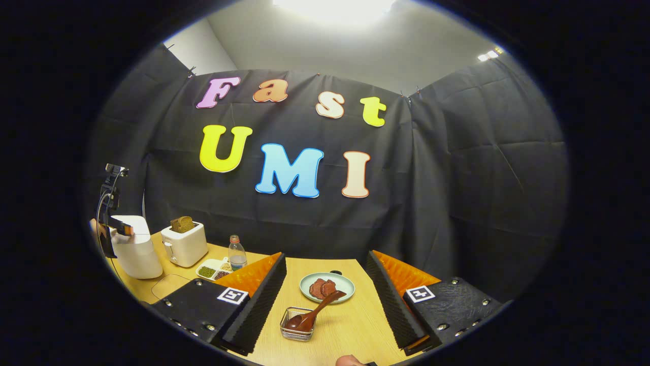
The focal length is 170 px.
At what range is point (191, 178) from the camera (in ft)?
2.34

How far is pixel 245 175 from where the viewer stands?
2.621ft

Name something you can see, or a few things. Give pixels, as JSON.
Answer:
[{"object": "bench", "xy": [350, 325]}, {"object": "chopstick holder", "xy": [297, 335]}]

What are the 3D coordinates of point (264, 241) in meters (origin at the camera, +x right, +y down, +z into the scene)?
(-0.331, 0.340, 0.793)

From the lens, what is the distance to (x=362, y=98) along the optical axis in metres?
1.01

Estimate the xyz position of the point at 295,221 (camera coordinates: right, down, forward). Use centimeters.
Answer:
(-15.9, 21.3, 83.1)

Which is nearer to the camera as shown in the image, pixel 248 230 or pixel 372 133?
pixel 248 230

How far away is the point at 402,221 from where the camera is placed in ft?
2.81

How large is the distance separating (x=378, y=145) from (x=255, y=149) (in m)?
0.75

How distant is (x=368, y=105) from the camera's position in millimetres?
1015

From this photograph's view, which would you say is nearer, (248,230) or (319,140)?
(248,230)

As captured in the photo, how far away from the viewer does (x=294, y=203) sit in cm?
84.0

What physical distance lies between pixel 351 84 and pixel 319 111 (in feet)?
1.42

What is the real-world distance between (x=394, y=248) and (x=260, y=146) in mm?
990

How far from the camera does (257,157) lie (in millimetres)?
817

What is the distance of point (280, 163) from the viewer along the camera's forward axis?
0.84m

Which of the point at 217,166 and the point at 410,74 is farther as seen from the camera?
the point at 410,74

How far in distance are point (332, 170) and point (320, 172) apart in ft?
0.24
